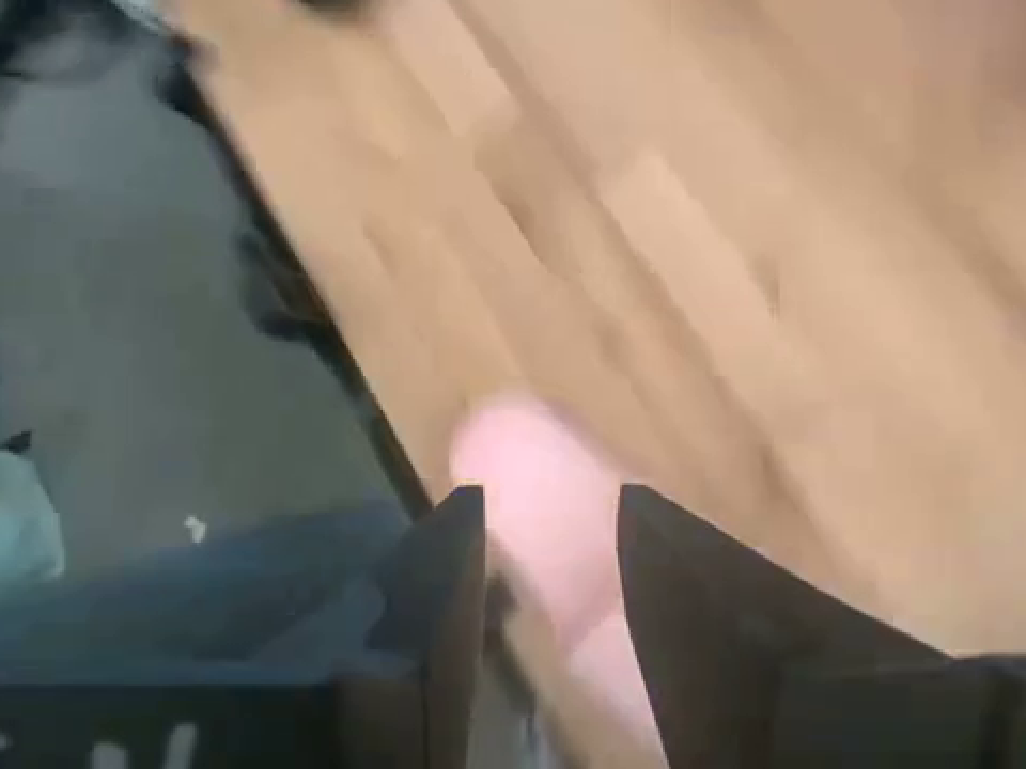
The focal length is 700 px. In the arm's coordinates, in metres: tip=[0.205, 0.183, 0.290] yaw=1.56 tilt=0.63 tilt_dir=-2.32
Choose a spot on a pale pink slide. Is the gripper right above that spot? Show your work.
Pale pink slide: at (550, 481)
Spot straight below the gripper: (780, 446)
Gap right in the picture ≈ -0.125 m
Gap up in the picture ≈ -0.021 m
Picture right, in the arm's axes = (cos(yaw), sin(yaw)) = (cos(1.56), sin(1.56)) = (0.011, 1.000)
Picture up, in the arm's axes = (-sin(yaw), cos(yaw)) = (-1.000, 0.011)
Move = gap right × picture right + gap up × picture up = -0.125 × (0.011, 1.000) + (-0.021) × (-1.000, 0.011) = (0.020, -0.125) m
New position = tip + move = (0.205, 0.183) + (0.020, -0.125) = (0.225, 0.058) m
Distance to move = √(0.020² + (-0.125)²) = 0.127 m
Lined up (within 0.02 m)? 0.127 ≥ 0.02, so no
